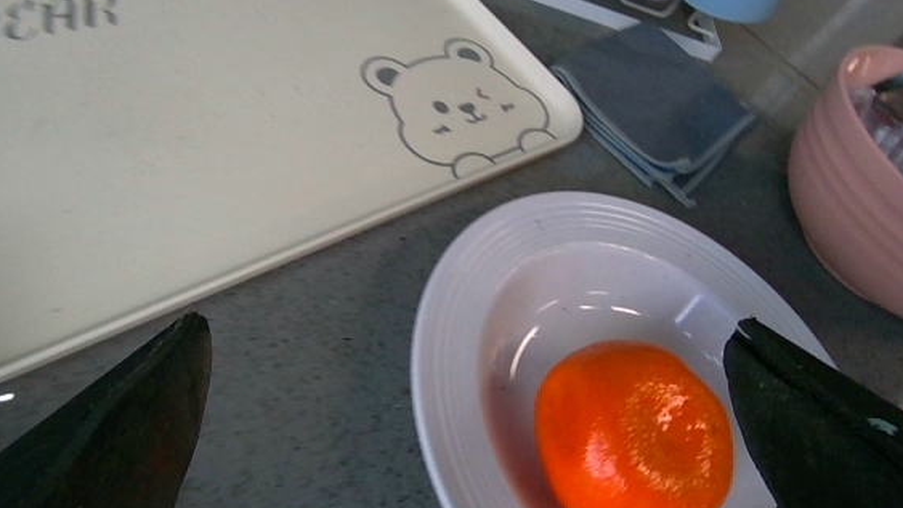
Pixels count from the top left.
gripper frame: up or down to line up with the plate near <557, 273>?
Down.
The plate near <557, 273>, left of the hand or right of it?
Right.
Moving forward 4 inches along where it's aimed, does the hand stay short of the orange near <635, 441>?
No.
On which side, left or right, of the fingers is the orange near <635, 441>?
Right.
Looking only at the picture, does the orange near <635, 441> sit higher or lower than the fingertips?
Lower.
